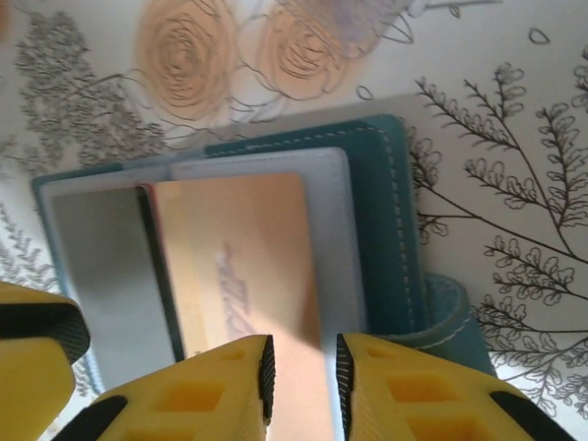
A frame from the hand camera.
Prompt: How far in front of the tool tip does the tan card seen at (235, 231) sit along the approach axis, ignoring sideways offset? (in m) Number only.
Response: 0.021

Prompt: What vertical correction in the tool frame aligns the tool tip with the tan card seen at (235, 231)? (in m) Number only. Positive means up.
Response: 0.021

Prompt: Sideways distance, fingertips to the tan card seen at (235, 231)? (in m) Number only. Count right as positive.
Response: -0.019

